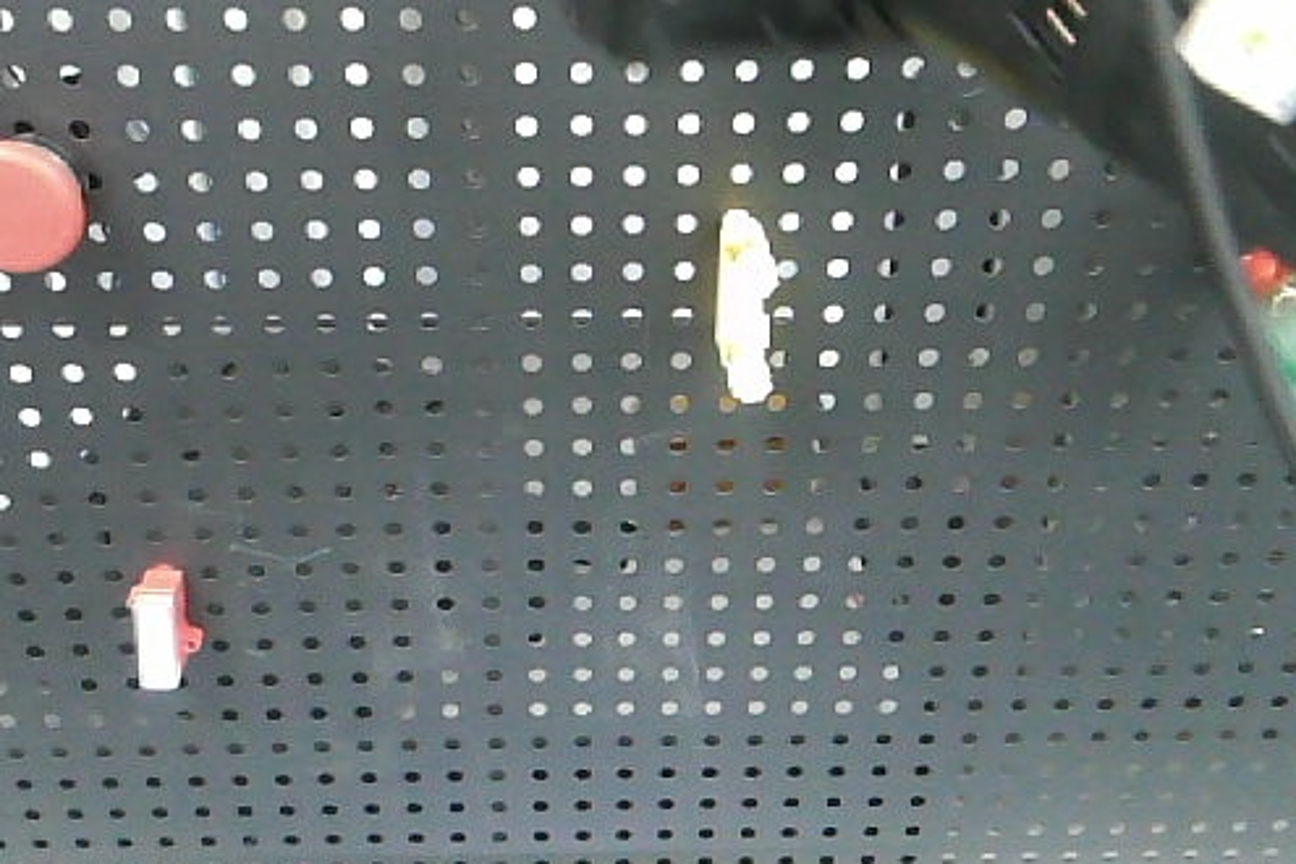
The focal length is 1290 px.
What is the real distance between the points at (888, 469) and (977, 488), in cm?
3.2
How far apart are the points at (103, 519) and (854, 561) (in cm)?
25.4
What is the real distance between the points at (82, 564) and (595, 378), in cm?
18.7
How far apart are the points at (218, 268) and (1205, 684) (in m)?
0.376
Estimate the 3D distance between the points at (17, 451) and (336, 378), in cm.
10.7
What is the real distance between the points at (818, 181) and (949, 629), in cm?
17.7
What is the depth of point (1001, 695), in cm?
46.9
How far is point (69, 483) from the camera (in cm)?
42.3
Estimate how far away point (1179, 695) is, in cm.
47.2
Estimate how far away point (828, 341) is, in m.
0.406
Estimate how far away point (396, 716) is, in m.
0.471
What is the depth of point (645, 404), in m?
0.416
